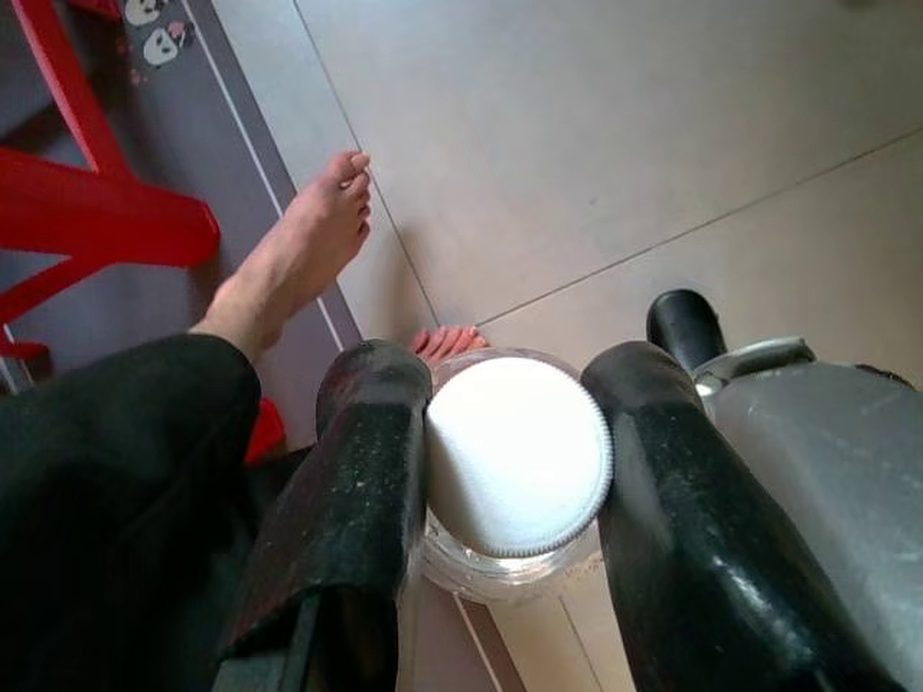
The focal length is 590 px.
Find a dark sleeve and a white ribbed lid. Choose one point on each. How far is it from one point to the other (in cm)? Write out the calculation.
Dark sleeve: pixel (123, 450), depth ≈ 24.8 cm
White ribbed lid: pixel (517, 436), depth ≈ 8.2 cm
Gap across the image ≈ 15.7 cm
Depth gap = 24.8 - 8.2 = 16.6 cm
Straight-line distance = √(gap across the image² + depth gap²) = √(15.7² + 16.6²) = 22.8 cm
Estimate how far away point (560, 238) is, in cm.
60.5
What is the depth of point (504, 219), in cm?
61.4
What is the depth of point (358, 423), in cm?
7.1
